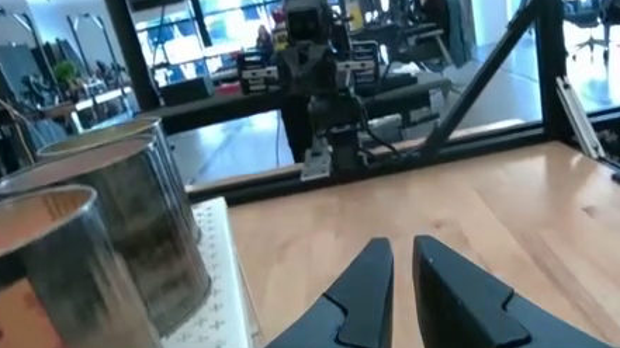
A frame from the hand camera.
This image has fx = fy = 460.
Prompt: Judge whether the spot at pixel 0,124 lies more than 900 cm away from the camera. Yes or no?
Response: no

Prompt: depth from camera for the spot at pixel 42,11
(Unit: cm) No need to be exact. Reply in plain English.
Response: The range from the camera to the spot at pixel 42,11 is 494 cm.

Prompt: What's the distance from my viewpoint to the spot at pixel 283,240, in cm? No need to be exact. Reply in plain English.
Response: The depth of the spot at pixel 283,240 is 63 cm.

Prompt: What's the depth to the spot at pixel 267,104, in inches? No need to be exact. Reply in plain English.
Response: The spot at pixel 267,104 has a depth from the camera of 45 in.

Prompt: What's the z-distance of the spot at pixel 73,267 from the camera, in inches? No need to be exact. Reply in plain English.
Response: The camera is separated from the spot at pixel 73,267 by 5 in.

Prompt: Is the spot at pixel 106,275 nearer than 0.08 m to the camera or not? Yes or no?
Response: no

